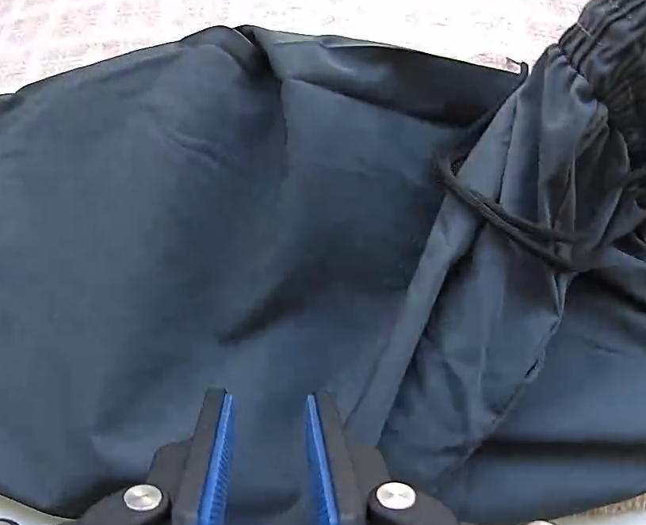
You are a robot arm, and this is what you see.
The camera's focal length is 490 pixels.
need distance the spot at (242, 306) to the spot at (490, 102)
(in centimeters) Leave out the unit.
15.6
Can you tell how far the spot at (330, 357) is from the camera? (in centimeters) Leave out the unit.
19.4
If you measured straight from the spot at (155, 198) to the spot at (134, 279) with a ruler, what would you get? (in centimeters) Leave out the unit.
3.8
Let me know the depth of the spot at (331, 110). (in centimeters) Leave out the unit.
21.3
Say the depth of the spot at (155, 198). (in centimeters) Leave out the unit.
20.9
